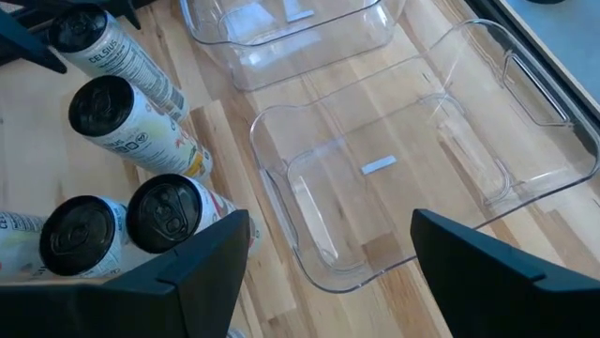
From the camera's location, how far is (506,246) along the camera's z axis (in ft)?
0.246

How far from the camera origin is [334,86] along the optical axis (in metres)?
0.397

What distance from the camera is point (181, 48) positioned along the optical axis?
0.446 m

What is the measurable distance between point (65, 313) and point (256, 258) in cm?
31.7

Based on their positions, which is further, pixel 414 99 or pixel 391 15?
pixel 391 15

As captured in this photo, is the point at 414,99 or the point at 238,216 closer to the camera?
the point at 238,216

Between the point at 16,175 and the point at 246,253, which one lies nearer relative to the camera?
the point at 246,253

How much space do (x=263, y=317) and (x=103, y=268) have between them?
0.173m

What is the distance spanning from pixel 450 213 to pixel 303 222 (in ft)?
0.532

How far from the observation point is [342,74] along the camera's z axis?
1.315 feet

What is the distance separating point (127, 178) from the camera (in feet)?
1.275

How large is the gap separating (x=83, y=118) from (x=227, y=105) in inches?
7.50

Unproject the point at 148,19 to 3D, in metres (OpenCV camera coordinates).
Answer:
(-0.246, -0.234, 0.473)

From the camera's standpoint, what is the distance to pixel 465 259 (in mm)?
75

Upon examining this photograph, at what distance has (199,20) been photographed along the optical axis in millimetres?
459

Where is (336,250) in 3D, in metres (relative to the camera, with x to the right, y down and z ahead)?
(0.034, 0.089, 0.333)

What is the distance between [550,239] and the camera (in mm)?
311

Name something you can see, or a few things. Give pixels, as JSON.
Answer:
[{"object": "empty clear rectangular plastic bin", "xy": [412, 178]}]
